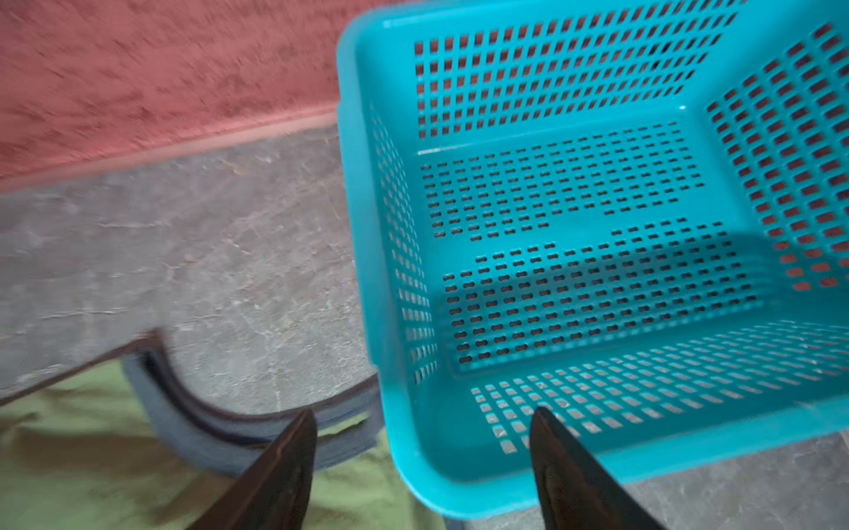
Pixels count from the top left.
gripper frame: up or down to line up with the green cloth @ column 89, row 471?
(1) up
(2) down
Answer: (2) down
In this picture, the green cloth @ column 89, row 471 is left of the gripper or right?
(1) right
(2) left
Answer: (2) left
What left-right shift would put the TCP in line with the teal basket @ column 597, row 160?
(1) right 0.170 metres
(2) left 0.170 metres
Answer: (1) right 0.170 metres
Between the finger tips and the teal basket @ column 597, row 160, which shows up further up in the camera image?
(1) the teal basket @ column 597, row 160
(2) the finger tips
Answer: (1) the teal basket @ column 597, row 160
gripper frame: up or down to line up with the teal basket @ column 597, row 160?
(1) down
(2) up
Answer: (2) up
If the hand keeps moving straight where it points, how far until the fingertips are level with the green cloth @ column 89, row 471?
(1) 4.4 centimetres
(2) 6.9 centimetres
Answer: (2) 6.9 centimetres
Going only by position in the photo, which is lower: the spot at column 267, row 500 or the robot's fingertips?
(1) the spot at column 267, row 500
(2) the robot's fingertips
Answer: (1) the spot at column 267, row 500
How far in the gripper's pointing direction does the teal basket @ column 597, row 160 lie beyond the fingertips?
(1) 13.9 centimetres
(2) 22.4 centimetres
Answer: (2) 22.4 centimetres
